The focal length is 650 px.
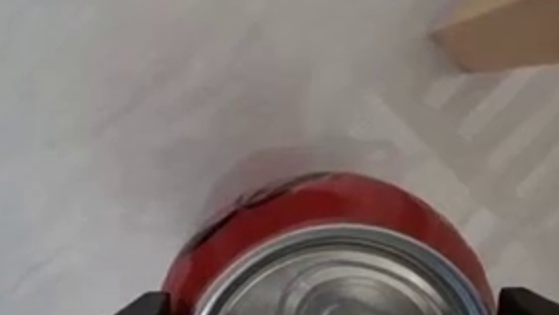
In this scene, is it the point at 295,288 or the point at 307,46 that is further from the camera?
the point at 307,46

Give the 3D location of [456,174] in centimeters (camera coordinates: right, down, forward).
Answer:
(6.1, 0.6, 22.5)

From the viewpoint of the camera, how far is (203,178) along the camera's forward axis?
0.220 metres

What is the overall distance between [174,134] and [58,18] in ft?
0.172

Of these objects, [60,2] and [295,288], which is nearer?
[295,288]

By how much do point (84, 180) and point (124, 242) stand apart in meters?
0.025

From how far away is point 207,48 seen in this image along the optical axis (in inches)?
8.58

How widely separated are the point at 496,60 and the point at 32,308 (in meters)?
0.170

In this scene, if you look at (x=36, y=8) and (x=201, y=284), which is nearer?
(x=201, y=284)

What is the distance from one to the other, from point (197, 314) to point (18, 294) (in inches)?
5.67

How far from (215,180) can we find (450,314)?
130 mm

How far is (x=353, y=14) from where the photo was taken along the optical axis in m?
0.220

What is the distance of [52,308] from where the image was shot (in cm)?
21.8

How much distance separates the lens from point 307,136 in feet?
0.725

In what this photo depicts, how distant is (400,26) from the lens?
0.221m

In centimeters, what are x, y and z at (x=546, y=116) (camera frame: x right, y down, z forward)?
(9.2, -1.4, 22.6)

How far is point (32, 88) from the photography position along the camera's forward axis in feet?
0.705

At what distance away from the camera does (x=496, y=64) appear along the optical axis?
19.1 centimetres

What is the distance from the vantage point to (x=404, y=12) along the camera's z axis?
221 mm

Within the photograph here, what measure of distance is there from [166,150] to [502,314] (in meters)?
0.139

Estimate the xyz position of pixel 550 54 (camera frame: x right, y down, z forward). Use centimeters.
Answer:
(6.4, -2.4, 15.6)
